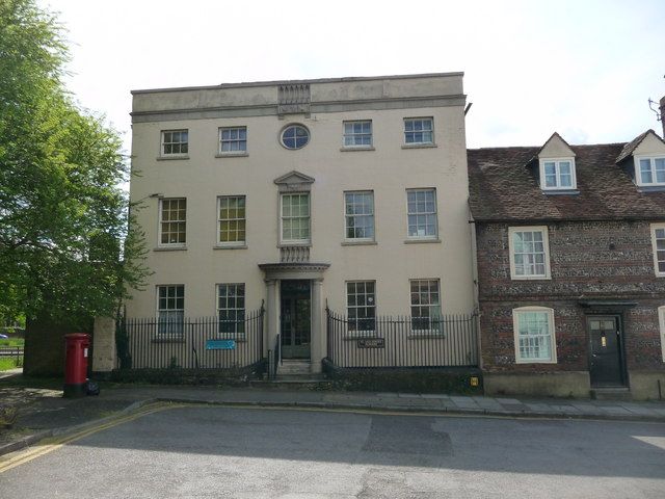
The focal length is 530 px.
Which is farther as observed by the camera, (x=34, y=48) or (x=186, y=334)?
(x=186, y=334)

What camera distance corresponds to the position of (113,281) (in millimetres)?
16641

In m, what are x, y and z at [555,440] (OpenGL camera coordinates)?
(4.43, -3.79, -10.48)

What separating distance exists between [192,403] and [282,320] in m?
5.38

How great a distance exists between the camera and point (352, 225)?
18.8 meters

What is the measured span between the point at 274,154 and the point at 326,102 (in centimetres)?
267

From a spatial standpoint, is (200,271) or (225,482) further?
(200,271)

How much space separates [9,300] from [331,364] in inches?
370

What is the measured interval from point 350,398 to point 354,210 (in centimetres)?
703

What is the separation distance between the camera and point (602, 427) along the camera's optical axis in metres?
12.1

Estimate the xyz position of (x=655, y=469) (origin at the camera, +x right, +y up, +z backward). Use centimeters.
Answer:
(511, -348, -836)

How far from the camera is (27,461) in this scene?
816 cm

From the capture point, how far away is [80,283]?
14.5 m

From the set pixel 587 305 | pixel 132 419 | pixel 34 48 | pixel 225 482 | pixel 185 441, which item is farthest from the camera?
pixel 587 305

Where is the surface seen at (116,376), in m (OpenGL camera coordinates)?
(-6.86, -4.05, -16.80)

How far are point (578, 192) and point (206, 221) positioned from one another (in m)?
13.2

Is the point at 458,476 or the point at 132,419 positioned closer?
the point at 458,476

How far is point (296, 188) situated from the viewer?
18.9m

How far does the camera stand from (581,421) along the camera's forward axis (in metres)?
12.9

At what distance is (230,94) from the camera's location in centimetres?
1956

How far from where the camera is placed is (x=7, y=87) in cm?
1199

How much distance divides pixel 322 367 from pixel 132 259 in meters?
7.59

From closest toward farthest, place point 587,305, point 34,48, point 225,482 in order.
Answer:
point 225,482
point 34,48
point 587,305
